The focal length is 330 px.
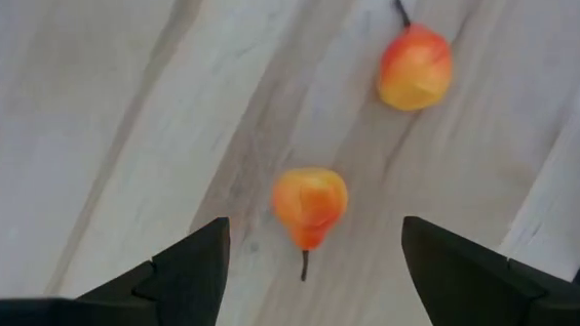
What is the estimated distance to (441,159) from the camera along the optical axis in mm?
159

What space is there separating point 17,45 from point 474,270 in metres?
0.187

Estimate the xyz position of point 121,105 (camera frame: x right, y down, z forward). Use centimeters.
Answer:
(-7.5, -2.6, 14.6)

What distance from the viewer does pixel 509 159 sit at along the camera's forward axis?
0.532 ft

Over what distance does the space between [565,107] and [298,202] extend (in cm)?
14.1

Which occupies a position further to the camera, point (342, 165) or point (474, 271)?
point (342, 165)

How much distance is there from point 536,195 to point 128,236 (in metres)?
0.197

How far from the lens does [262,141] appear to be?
15.2 cm

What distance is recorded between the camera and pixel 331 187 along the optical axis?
13.1 centimetres

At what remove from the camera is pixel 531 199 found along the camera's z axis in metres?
0.165

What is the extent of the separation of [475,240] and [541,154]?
2.08 inches

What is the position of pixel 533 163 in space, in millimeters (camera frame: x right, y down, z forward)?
(119, 0, 164)

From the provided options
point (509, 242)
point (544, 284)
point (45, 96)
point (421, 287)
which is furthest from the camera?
point (509, 242)

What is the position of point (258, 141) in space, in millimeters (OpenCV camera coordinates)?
(-15, -10, 152)

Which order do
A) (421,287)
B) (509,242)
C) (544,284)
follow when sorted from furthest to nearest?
(509,242), (421,287), (544,284)

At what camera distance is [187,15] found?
0.477 ft

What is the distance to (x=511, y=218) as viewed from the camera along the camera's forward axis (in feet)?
0.540

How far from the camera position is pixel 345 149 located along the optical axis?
0.155m

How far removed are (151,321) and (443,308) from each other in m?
0.069

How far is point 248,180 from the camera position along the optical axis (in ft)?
0.500

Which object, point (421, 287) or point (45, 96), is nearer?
point (421, 287)

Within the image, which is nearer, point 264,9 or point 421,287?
point 421,287

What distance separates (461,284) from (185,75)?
0.426 feet
